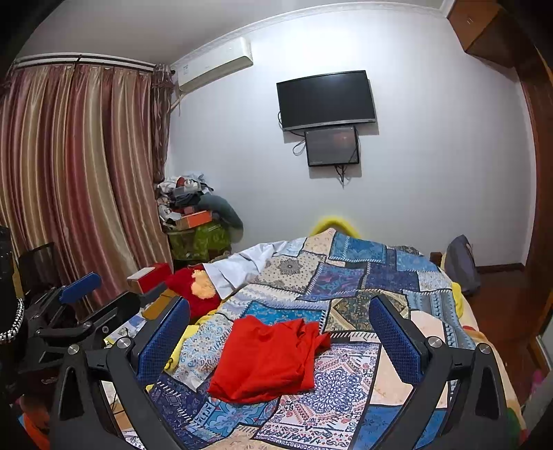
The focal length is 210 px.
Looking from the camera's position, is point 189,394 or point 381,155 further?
point 381,155

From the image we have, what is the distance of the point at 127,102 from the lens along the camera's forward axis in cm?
138.9

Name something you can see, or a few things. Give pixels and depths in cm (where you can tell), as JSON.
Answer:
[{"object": "bedspread", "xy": [363, 270]}, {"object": "red garment", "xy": [270, 360], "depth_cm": 42.9}]

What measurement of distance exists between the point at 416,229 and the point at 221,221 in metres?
1.75

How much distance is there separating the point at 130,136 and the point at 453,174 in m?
2.86

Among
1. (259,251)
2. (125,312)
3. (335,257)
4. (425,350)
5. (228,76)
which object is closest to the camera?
(425,350)

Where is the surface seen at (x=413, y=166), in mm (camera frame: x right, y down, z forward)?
(1051, -520, 1355)

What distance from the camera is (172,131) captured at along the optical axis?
80.07 inches

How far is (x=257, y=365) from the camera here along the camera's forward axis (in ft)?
1.42

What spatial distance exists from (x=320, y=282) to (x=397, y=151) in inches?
49.42

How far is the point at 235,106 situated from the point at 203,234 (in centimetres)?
122.6

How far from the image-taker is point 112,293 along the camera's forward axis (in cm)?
130.8

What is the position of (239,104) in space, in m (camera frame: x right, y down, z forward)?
(-0.363, -1.196, 1.686)

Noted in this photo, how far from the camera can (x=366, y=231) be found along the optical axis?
1.66 meters

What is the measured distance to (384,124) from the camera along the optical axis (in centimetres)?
134.0

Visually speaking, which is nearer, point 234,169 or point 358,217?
point 358,217

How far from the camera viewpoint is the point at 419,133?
1.25 m

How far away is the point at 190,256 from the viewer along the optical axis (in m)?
1.79
